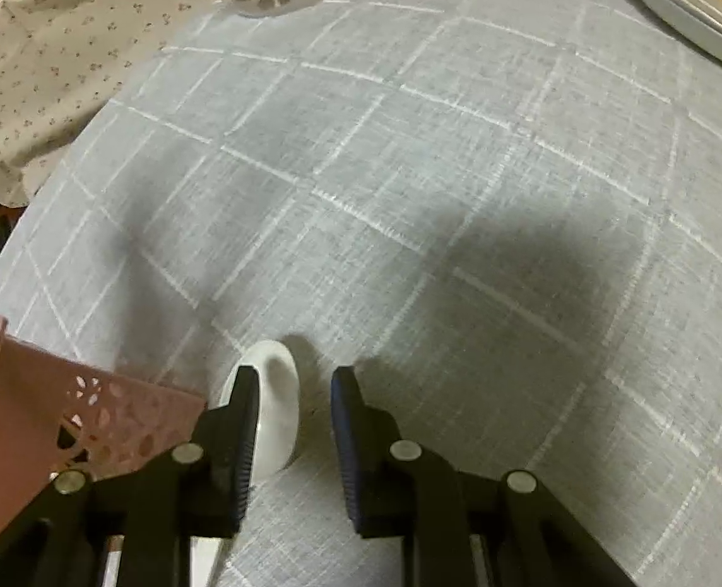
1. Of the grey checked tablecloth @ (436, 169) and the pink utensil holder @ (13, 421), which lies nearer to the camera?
The pink utensil holder.
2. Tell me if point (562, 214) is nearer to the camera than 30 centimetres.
Yes.
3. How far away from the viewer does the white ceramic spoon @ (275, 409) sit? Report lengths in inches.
5.4 inches.
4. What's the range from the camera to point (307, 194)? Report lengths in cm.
16.9 centimetres.
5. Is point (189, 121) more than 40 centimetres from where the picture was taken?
No.
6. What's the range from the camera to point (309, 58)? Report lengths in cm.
20.2 centimetres.
